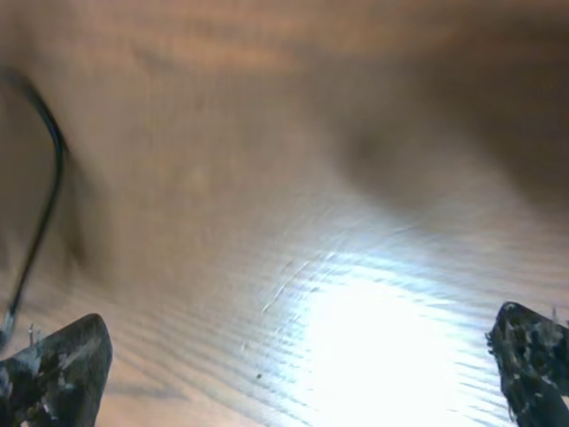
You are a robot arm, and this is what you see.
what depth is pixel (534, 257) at Approximately 134 mm
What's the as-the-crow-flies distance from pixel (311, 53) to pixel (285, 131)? Approximately 35 mm
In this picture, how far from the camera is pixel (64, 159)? Approximately 250 mm
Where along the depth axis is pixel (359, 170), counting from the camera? Approximately 160 mm
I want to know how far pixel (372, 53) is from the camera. Approximately 153 mm
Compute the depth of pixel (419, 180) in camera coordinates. Approximately 150 mm
